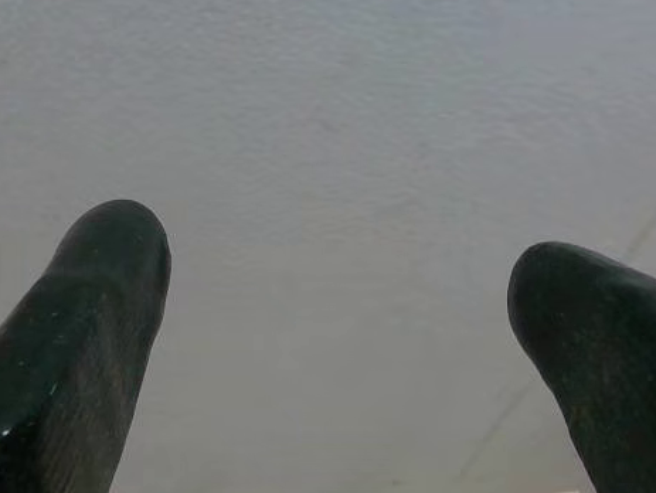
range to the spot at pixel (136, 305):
0.080m
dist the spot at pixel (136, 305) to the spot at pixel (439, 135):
0.275m
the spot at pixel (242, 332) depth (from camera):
0.417m
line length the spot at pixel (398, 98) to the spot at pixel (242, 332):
0.207m
